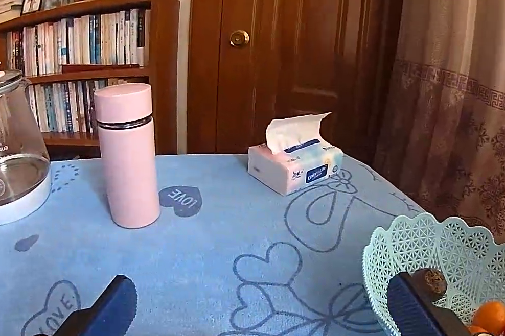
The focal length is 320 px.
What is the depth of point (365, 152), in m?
1.311
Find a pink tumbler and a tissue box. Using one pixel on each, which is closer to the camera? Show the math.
Pink tumbler: pixel (121, 106), depth ≈ 28.8 cm
Tissue box: pixel (294, 169), depth ≈ 43.9 cm
Depths: 28.8 < 43.9
Answer: pink tumbler
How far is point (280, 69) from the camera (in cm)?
117.5
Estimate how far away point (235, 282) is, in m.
0.296
